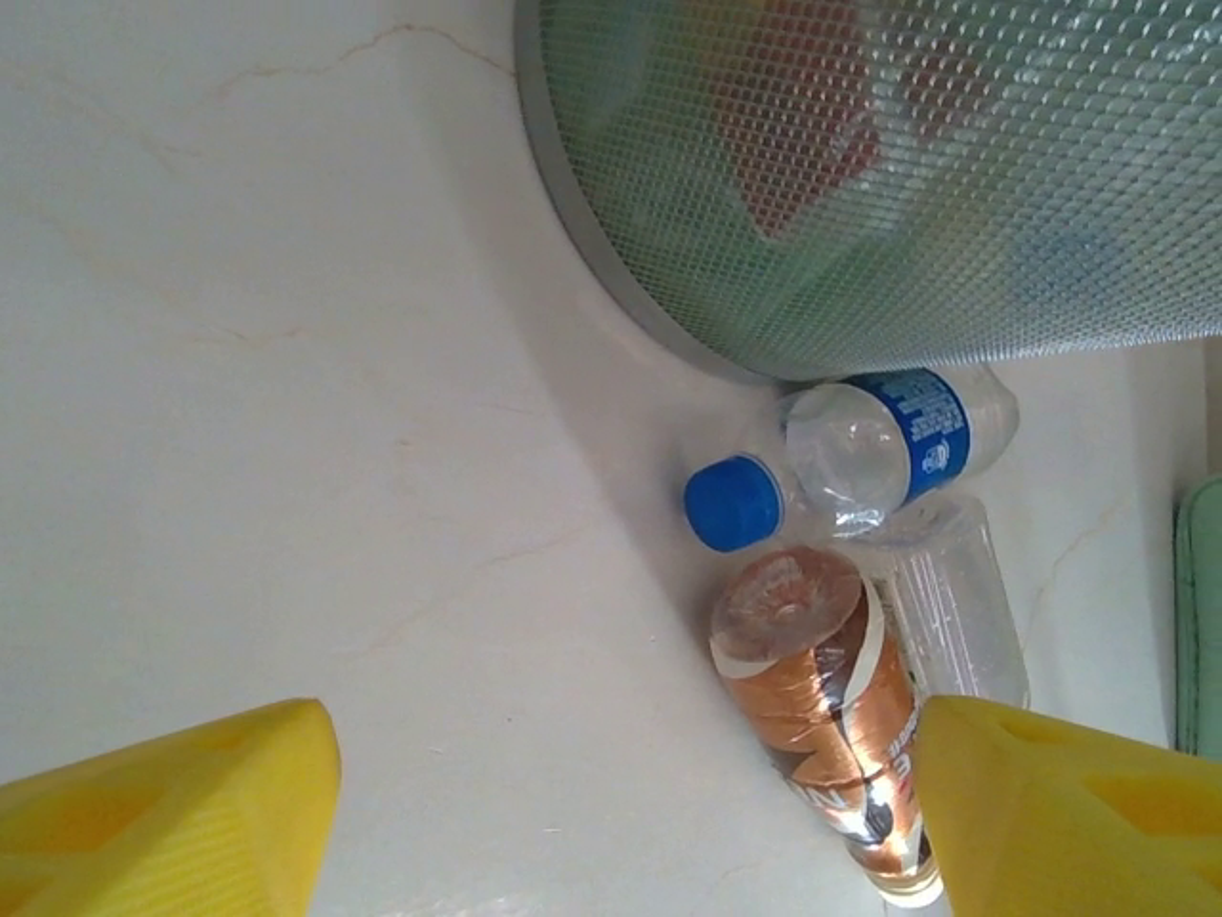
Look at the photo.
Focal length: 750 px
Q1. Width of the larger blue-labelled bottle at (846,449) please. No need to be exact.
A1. Roughly 55mm.

